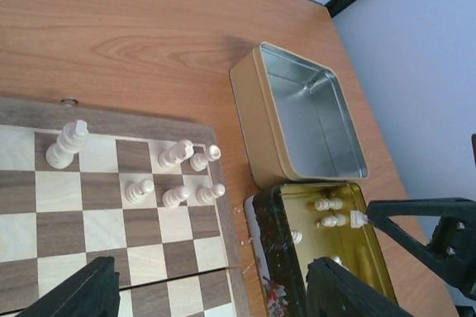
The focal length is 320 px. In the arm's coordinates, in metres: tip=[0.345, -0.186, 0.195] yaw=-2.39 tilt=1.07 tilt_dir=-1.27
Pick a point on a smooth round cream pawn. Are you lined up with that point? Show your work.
Smooth round cream pawn: at (137, 191)
Spot straight below the gripper: (66, 303)
Error right in the picture ≈ 0.033 m
Error up in the picture ≈ 0.080 m
Picture right, in the arm's axes = (cos(yaw), sin(yaw)) = (cos(-2.39), sin(-2.39)) = (-0.731, -0.683)
Picture up, in the arm's axes = (-sin(yaw), cos(yaw)) = (0.683, -0.731)
Move = error right * picture right + error up * picture up = 0.033 * (-0.731, -0.683) + 0.080 * (0.683, -0.731) = (0.031, -0.081) m
Target = tip + move = (0.345, -0.186) + (0.031, -0.081) = (0.376, -0.267) m
Length of the move = sqrt(0.031^2 + (-0.081)^2) = 0.087 m
Lined up (within 0.02 m)? 0.087 >= 0.02, so no
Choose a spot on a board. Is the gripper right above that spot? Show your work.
Board: at (34, 221)
Spot straight below the gripper: (66, 303)
Error right in the picture ≈ -0.030 m
Error up in the picture ≈ 0.049 m
Picture right, in the arm's axes = (cos(yaw), sin(yaw)) = (cos(-2.39), sin(-2.39)) = (-0.731, -0.683)
Picture up, in the arm's axes = (-sin(yaw), cos(yaw)) = (0.683, -0.731)
Move = error right * picture right + error up * picture up = -0.030 * (-0.731, -0.683) + 0.049 * (0.683, -0.731) = (0.055, -0.015) m
Target = tip + move = (0.345, -0.186) + (0.055, -0.015) = (0.400, -0.201) m
Length of the move = sqrt(0.055^2 + (-0.015)^2) = 0.057 m
Lined up (within 0.02 m)? 0.057 >= 0.02, so no
